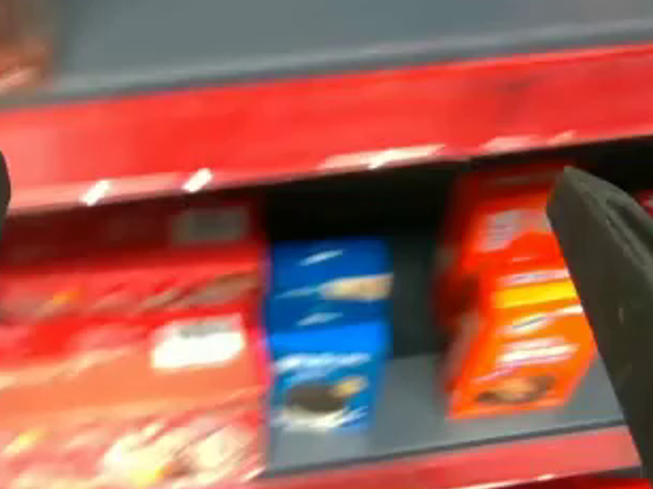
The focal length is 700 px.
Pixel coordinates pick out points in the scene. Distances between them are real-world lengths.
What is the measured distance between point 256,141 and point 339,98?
0.037 m

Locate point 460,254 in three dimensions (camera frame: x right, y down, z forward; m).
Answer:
(0.112, 0.008, 0.623)

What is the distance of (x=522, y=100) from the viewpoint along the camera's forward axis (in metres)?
0.298

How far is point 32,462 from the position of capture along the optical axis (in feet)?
1.593

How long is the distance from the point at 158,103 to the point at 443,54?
0.120 metres

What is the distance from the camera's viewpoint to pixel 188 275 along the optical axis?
543mm

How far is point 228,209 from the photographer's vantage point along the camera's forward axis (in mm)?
585

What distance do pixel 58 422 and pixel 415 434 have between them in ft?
1.027

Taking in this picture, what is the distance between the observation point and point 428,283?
724mm

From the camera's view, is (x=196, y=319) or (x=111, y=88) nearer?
(x=111, y=88)

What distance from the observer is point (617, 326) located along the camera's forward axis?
0.369 feet

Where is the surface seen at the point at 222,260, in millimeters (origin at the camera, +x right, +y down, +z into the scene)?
(-84, 13, 552)

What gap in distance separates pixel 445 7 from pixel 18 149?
200mm

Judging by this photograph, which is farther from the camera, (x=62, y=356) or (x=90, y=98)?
(x=62, y=356)

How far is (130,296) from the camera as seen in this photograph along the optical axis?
54.3 cm

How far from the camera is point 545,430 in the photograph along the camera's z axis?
0.648 m

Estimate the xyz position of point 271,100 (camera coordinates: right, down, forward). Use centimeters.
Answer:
(-2.2, -5.6, 27.3)

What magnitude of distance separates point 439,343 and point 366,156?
1.379 ft

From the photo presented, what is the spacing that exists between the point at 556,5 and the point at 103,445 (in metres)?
0.399

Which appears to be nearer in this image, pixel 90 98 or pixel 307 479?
pixel 90 98

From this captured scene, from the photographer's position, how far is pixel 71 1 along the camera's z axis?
0.314 m
